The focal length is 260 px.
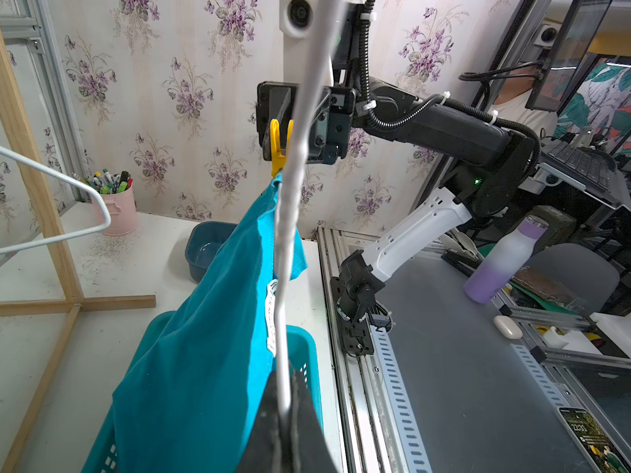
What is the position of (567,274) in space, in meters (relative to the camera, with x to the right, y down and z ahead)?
(1.098, 0.155, 1.300)

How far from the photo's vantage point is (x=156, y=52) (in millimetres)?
579

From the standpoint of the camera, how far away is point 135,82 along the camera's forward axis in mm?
604

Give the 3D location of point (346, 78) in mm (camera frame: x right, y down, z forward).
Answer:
(36, -184, 333)

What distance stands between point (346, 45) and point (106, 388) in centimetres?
57.0

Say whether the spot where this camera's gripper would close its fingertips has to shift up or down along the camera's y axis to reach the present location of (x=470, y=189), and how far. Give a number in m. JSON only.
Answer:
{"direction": "up", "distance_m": 0.123}

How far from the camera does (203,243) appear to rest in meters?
0.667

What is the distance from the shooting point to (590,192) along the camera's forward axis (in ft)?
1.762

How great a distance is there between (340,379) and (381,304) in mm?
227

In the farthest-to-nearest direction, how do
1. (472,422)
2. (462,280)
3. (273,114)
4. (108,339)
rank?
(462,280) → (472,422) → (108,339) → (273,114)

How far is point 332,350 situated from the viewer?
1.871 feet

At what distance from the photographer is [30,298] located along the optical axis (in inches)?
17.91

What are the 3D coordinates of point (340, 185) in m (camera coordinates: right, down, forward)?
(0.070, -0.147, 0.823)

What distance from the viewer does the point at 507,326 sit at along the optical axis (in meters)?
0.736

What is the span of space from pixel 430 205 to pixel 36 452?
0.686 m

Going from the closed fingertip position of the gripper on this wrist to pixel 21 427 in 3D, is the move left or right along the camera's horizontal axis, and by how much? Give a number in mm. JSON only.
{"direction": "left", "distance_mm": 385}

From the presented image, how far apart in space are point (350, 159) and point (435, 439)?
620 mm

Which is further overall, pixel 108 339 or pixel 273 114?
pixel 108 339

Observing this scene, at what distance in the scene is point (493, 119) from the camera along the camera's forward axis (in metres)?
0.414

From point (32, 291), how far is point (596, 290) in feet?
6.029

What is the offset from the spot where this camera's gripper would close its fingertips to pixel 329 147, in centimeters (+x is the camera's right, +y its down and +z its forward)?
(2.3, -13.8, 18.9)

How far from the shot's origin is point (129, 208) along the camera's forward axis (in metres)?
0.618

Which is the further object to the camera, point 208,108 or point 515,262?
point 515,262

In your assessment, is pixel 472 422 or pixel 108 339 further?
pixel 472 422

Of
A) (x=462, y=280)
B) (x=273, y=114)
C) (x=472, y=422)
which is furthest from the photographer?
(x=462, y=280)

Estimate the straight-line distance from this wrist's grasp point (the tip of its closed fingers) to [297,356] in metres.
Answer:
0.380

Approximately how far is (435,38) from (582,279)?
3.936ft
